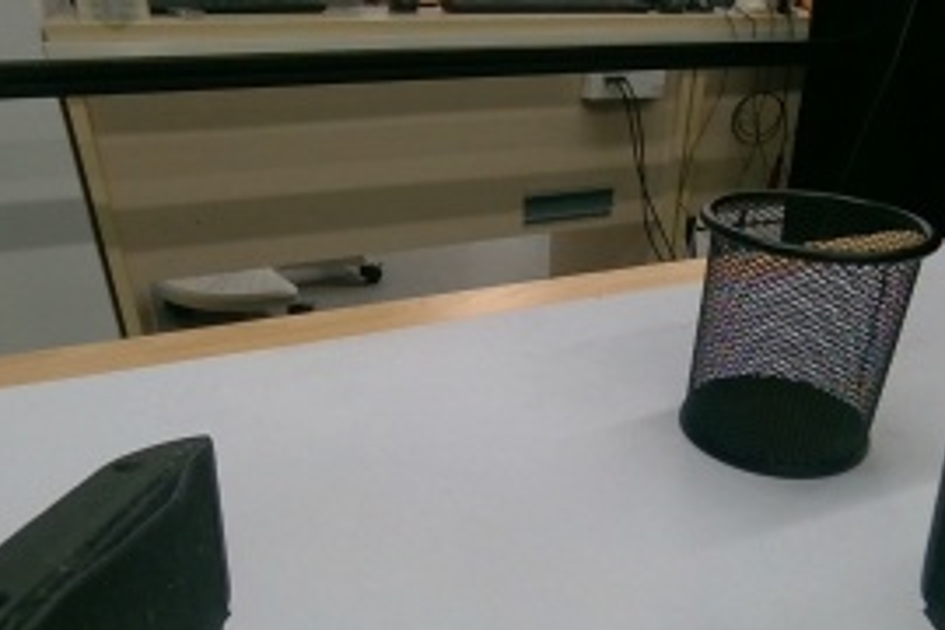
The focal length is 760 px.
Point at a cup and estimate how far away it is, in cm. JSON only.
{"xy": [806, 327], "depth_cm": 28.5}
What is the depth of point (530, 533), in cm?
28.4
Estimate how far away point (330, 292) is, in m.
2.191
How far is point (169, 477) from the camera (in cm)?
8.1
